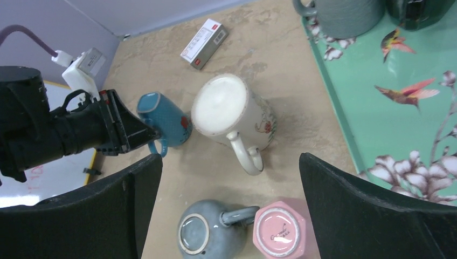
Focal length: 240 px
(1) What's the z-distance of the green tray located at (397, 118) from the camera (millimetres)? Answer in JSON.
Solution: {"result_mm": 313}
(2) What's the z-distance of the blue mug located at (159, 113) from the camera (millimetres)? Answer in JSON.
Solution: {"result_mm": 428}
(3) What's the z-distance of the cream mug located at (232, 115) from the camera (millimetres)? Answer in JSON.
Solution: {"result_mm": 322}
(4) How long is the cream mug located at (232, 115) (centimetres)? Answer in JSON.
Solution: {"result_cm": 14.2}
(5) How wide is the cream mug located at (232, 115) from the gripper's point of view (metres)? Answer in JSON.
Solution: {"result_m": 0.088}
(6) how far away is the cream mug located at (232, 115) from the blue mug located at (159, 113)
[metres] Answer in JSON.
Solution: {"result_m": 0.171}
